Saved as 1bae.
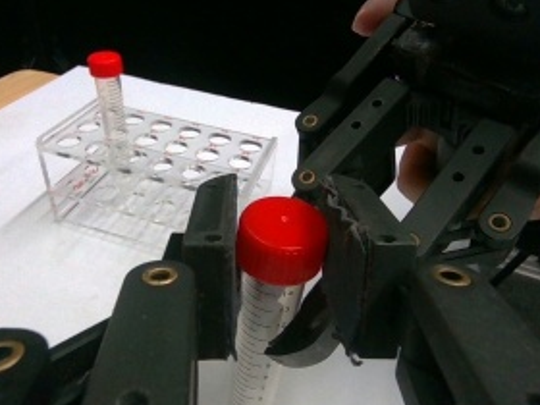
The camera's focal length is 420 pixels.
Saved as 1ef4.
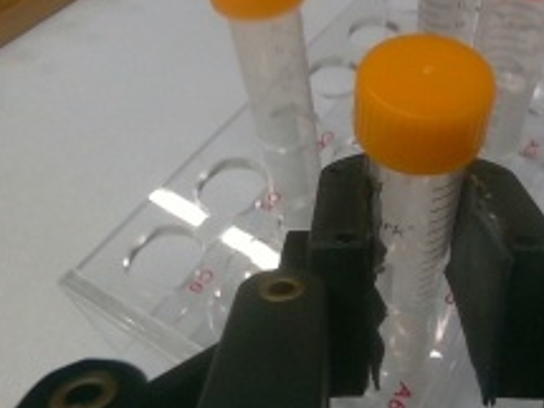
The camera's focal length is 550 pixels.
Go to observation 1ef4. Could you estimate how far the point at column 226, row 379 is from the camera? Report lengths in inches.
Estimated at 2.3 inches.
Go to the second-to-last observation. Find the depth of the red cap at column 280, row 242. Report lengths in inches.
3.5 inches.
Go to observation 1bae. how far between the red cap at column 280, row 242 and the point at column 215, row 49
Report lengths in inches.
Best guess: 41.4 inches.
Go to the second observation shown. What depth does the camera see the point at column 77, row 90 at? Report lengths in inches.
I'd estimate 11.1 inches.
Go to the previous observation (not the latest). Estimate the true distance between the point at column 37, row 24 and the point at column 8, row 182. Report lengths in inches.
approx 46.9 inches
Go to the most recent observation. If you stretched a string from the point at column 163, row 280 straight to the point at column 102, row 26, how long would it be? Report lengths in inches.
Roughly 9.0 inches.
